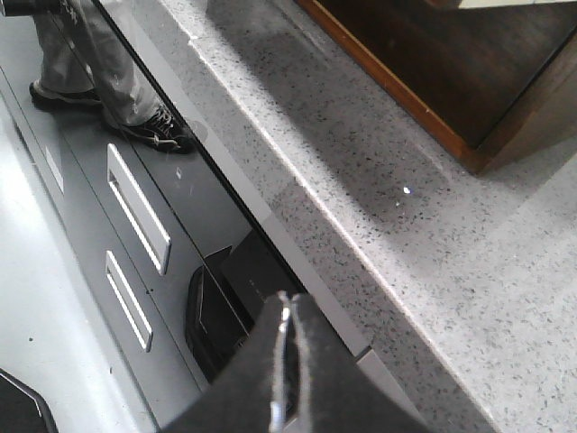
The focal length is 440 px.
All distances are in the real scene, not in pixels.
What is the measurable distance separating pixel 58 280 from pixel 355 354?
1.04 m

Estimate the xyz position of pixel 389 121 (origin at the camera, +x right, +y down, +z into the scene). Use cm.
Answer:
(6.8, -6.0, 31.0)

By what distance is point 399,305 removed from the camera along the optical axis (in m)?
0.21

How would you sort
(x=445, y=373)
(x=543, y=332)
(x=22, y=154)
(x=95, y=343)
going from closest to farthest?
(x=445, y=373) < (x=543, y=332) < (x=95, y=343) < (x=22, y=154)

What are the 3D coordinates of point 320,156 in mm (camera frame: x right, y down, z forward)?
(17, -30, 264)

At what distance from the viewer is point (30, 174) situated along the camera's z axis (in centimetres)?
125.4

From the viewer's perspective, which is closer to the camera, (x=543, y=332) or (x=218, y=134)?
(x=543, y=332)

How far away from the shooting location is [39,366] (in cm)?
95.1

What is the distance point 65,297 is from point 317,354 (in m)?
1.14

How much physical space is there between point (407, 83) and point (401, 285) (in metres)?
0.17

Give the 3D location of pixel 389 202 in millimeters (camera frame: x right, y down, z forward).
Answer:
(56, -3, 256)

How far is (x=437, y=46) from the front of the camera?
292mm

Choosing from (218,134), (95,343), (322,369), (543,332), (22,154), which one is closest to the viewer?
(322,369)

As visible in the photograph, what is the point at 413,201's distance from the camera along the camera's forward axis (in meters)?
0.26

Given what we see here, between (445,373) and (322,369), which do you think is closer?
(322,369)

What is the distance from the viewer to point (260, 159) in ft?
0.89

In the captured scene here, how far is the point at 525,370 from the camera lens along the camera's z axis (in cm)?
20.8

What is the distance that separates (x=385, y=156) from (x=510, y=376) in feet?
0.46

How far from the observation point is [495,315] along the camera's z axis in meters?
0.23

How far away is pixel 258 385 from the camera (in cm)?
7.3

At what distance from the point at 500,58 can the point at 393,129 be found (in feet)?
0.25

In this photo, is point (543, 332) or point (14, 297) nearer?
point (543, 332)

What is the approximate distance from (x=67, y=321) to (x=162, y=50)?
89.7 cm
